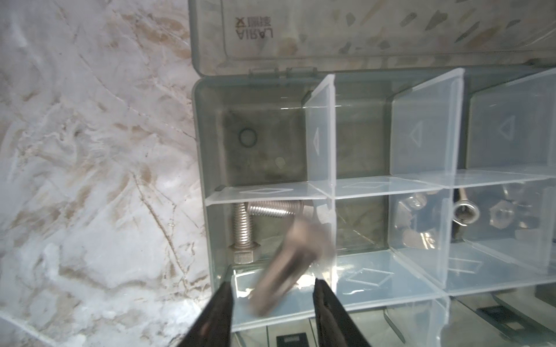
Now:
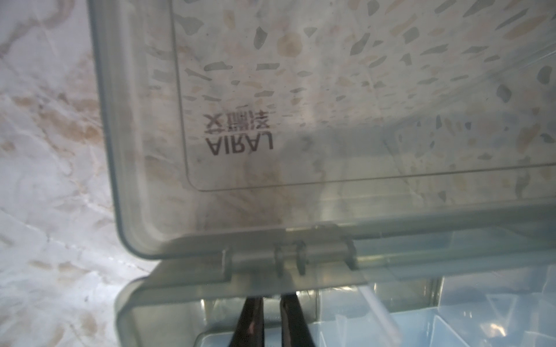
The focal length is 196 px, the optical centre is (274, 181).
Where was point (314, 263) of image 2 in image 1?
[295, 77]
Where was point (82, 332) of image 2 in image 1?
[140, 181]
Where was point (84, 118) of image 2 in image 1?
[161, 28]
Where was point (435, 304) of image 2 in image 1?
[389, 171]
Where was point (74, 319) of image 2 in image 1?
[137, 171]
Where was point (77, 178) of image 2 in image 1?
[152, 67]
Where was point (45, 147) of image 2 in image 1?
[135, 46]
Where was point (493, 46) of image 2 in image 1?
out of view
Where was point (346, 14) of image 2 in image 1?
out of view
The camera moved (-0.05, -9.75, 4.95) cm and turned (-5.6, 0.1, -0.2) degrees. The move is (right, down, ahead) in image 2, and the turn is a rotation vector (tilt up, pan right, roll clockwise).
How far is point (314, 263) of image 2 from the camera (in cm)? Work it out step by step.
Match in image 1: (295, 77)
Lens distortion: small, but non-square pixels can throw off triangulation
Depth ≈ 6.3 cm
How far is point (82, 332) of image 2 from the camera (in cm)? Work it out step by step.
Match in image 1: (140, 181)
Lens distortion: small, but non-square pixels can throw off triangulation
Depth ≈ 11.3 cm
